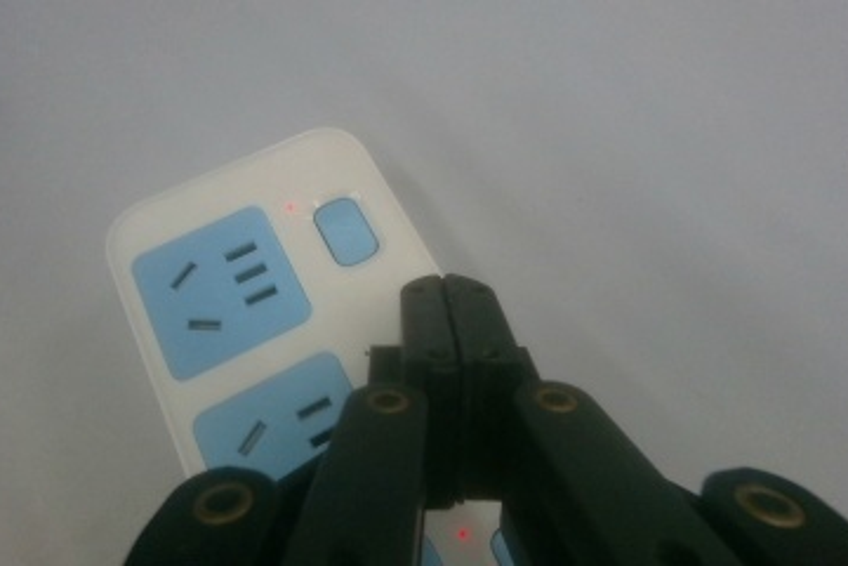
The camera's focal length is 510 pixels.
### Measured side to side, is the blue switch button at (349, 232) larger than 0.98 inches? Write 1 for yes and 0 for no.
0

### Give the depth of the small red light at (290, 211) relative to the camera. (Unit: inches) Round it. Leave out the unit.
5

